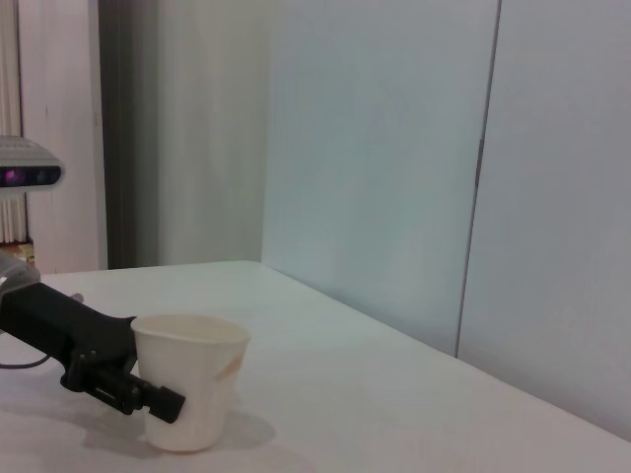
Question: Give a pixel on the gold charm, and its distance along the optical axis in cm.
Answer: Gold charm not found

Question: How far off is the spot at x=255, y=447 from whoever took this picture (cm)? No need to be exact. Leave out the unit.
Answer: 42

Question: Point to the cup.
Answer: x=189, y=378

